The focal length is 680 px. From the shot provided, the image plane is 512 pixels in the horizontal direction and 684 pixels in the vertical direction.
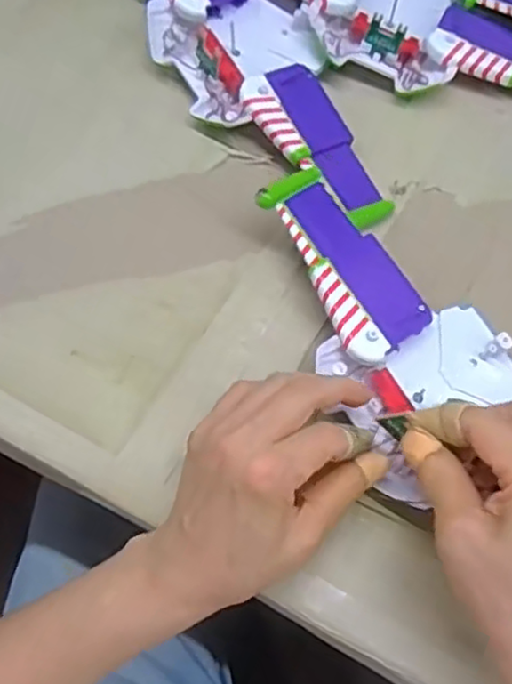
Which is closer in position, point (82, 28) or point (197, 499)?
point (197, 499)

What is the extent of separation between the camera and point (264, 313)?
0.410 m

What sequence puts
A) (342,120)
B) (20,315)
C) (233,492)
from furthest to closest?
(342,120)
(20,315)
(233,492)

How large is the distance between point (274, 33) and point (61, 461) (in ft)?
1.049

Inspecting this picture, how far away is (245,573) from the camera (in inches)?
12.18

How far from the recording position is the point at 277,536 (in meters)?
0.308

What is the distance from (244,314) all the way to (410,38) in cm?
22.6

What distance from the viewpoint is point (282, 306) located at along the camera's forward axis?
0.412 m

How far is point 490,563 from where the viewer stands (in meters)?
0.273

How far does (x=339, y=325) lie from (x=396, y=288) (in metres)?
0.041

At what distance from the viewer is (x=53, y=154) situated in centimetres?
45.7

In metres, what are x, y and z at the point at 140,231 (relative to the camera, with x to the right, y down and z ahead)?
(-0.071, -0.068, 0.437)

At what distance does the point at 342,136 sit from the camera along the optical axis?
17.92 inches

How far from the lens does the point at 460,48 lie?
18.43 inches

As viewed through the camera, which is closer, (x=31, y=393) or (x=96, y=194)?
(x=31, y=393)

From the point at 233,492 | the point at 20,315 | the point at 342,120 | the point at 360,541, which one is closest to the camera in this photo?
the point at 233,492

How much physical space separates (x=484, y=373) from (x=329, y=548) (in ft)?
0.433

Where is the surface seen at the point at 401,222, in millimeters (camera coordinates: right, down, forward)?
(94, -76, 439)

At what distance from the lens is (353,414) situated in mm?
375

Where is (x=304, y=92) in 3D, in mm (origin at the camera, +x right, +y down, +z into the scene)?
(33, -162, 459)

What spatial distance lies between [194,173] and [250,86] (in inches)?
2.56

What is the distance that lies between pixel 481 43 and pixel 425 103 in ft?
0.174

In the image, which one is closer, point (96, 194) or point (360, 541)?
point (360, 541)
